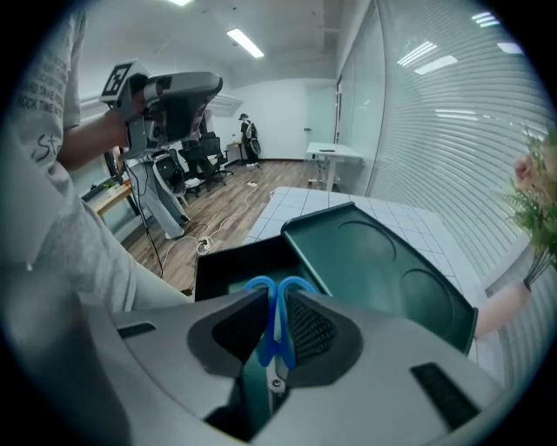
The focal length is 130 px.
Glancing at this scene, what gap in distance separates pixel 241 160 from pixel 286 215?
4.684 metres

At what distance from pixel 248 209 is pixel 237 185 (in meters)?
1.009

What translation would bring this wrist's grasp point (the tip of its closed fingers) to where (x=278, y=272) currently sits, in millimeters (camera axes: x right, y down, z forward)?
(4, 25, 97)

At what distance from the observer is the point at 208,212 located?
6.237 ft

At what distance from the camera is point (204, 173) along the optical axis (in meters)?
2.278

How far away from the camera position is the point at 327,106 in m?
2.801

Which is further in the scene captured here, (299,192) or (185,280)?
(185,280)

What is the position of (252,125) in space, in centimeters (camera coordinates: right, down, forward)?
(-80.7, -296.1, 335.2)

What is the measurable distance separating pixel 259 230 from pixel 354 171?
167.1 cm

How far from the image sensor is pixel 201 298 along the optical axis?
130 mm

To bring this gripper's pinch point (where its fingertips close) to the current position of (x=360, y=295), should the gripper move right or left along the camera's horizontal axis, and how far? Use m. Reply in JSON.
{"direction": "right", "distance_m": 0.082}

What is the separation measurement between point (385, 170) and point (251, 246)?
107.1 centimetres

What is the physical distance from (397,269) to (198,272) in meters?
0.237

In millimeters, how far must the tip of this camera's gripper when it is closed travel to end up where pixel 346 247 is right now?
100

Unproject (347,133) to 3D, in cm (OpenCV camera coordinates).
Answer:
(113.1, -149.8, 178.9)

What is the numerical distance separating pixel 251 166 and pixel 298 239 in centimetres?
407.0

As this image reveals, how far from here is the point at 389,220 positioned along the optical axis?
0.990ft

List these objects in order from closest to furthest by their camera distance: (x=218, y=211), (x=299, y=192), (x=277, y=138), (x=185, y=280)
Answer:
(x=299, y=192) → (x=185, y=280) → (x=218, y=211) → (x=277, y=138)

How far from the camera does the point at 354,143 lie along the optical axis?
57.32 inches

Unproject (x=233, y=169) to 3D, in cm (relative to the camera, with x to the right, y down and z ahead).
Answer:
(-136.8, -161.1, 361.4)

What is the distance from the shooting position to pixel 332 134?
10.531 ft

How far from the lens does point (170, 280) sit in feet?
3.355

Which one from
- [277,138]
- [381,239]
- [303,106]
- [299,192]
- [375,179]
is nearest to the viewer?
[381,239]

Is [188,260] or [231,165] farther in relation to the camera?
[231,165]

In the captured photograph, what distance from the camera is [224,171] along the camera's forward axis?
3.144 meters

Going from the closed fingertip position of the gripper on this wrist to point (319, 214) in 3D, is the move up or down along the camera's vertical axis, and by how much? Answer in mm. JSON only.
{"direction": "up", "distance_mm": 66}

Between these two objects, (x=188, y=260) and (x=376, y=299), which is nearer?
(x=376, y=299)
